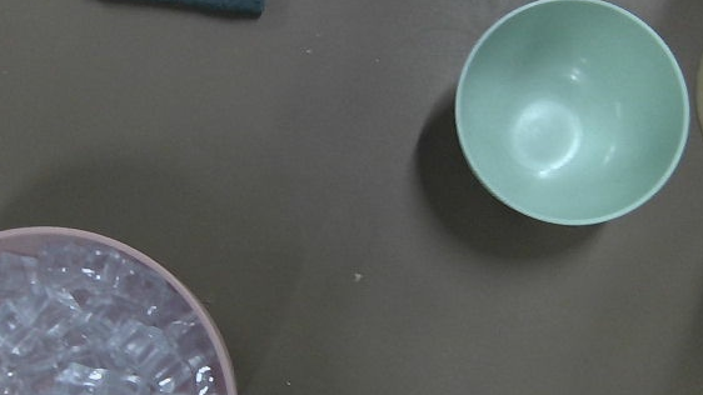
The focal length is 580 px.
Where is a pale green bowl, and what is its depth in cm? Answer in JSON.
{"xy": [573, 100], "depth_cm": 37.8}
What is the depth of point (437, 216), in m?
0.384
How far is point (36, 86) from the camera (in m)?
0.393
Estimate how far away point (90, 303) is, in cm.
31.7
